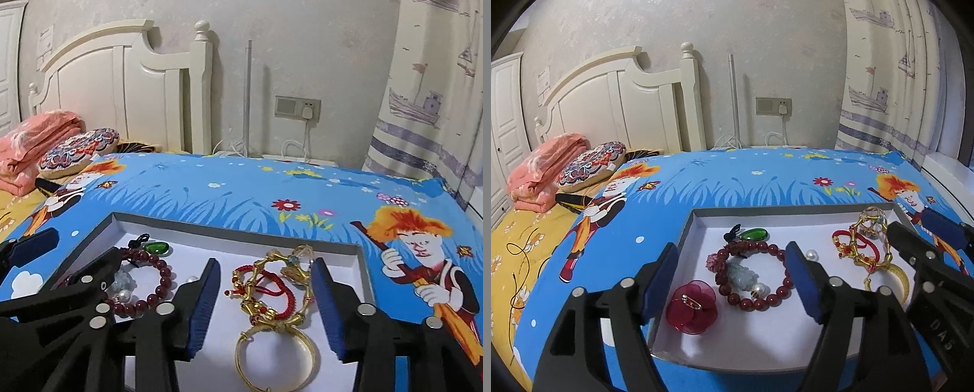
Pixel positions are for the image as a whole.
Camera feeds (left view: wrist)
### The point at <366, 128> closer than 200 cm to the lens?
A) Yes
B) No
A)

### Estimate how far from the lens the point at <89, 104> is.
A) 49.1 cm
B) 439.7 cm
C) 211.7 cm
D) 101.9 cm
D)

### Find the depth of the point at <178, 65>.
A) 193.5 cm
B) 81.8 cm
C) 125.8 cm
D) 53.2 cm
B)

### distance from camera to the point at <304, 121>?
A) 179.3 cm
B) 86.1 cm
B)

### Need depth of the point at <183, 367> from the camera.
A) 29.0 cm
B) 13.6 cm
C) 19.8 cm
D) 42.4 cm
B)

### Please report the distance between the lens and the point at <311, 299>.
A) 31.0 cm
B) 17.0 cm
B)

